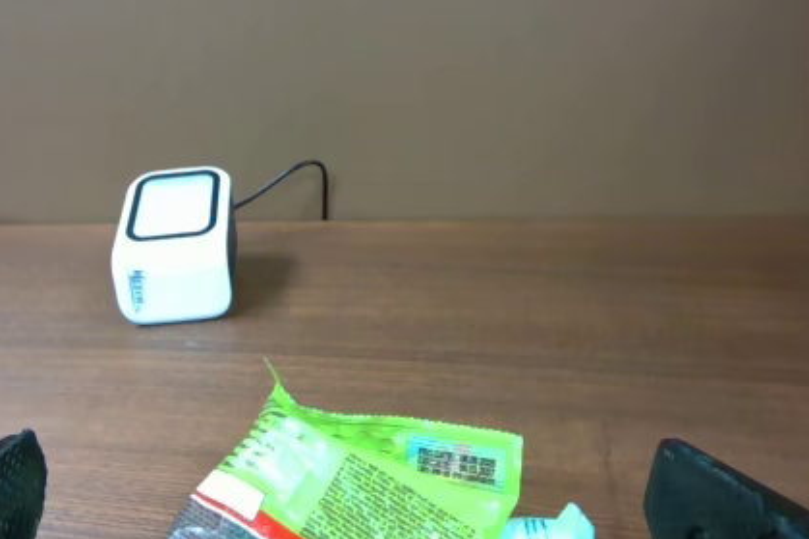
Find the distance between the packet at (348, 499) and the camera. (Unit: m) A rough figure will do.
The camera is 0.25 m from the packet at (348, 499).

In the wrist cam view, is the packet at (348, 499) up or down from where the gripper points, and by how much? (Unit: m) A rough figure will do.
Jog 0.13 m down.

